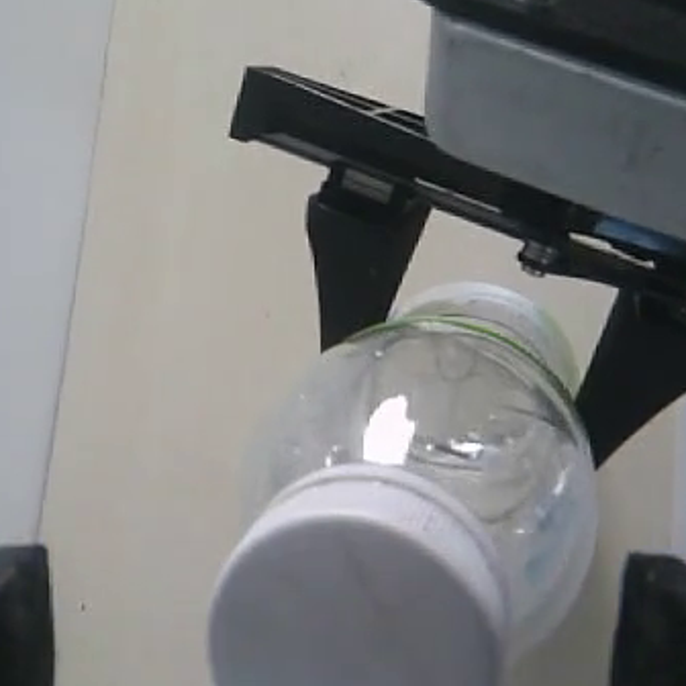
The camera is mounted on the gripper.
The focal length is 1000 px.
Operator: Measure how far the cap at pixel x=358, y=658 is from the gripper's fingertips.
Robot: 0.004 m
